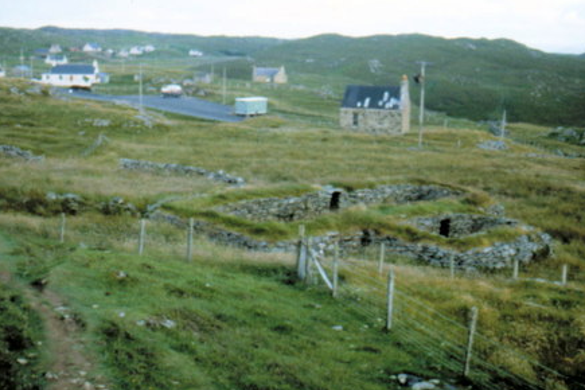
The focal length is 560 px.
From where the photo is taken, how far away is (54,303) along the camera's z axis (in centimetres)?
1568

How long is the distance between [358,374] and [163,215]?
2147 centimetres

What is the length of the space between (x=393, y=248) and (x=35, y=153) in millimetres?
38614

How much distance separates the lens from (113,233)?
30.1 m

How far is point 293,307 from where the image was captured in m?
19.4

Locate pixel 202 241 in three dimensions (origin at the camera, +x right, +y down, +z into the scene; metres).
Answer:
(-4.84, 2.50, 30.01)

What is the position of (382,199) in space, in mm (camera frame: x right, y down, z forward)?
(7362, 398, 46206)

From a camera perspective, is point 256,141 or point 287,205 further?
point 256,141

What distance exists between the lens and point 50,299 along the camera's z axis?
16.0 metres

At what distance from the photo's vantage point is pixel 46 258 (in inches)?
824

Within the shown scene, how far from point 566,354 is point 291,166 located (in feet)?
142

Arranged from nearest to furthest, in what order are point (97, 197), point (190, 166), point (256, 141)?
point (97, 197)
point (190, 166)
point (256, 141)

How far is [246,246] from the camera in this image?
30043 millimetres

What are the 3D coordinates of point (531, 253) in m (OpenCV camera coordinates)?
(15.03, 3.69, 35.62)

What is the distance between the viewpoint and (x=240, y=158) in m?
64.1

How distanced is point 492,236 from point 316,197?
1240 cm

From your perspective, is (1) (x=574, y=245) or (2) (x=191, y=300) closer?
(2) (x=191, y=300)

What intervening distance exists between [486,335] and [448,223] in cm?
2268

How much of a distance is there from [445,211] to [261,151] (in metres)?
32.8

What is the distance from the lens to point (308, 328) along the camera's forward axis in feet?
57.2

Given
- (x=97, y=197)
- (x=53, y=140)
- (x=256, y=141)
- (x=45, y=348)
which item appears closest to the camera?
(x=45, y=348)

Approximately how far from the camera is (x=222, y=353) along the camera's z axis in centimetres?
1426

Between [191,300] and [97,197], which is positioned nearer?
[191,300]
